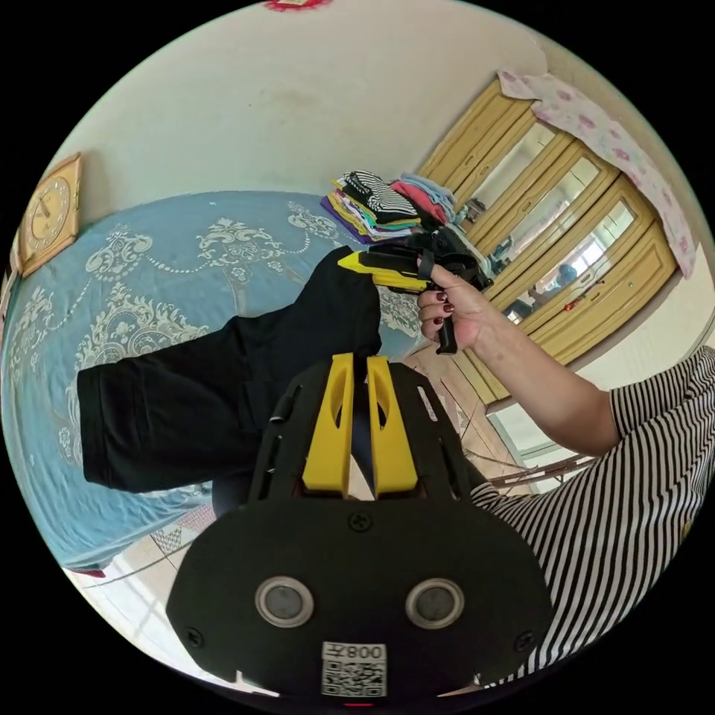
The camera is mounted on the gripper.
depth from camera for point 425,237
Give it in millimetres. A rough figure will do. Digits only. 674
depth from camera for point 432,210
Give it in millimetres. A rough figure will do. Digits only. 873
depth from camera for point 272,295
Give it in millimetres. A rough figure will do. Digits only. 434
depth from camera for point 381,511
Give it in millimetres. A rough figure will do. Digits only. 49
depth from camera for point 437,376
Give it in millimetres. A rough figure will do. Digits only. 1380
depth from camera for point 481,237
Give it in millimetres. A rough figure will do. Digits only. 1046
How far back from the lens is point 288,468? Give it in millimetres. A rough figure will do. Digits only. 64
